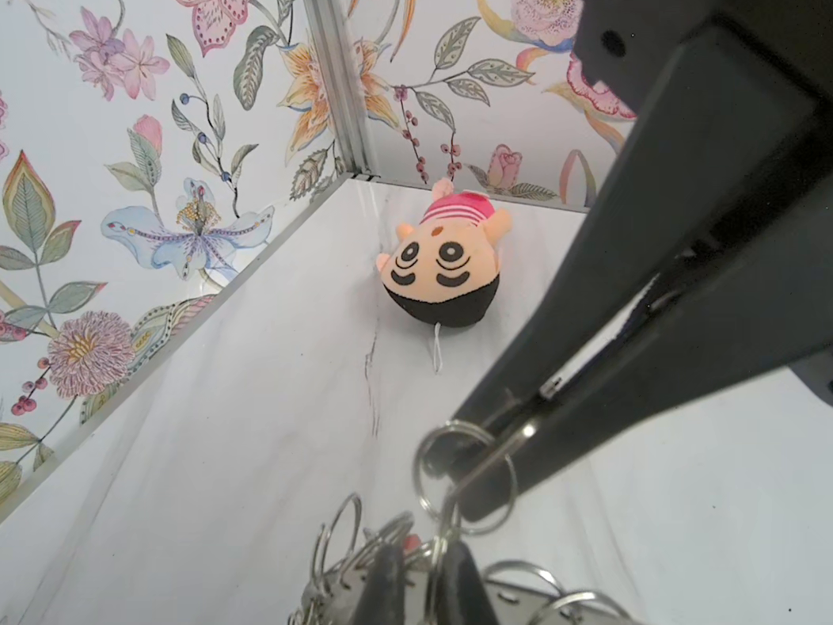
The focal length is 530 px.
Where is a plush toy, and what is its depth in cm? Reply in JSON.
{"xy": [439, 274], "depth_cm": 50.1}
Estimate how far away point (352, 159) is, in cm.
88.1
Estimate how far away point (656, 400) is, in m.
0.08
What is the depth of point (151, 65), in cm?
57.7
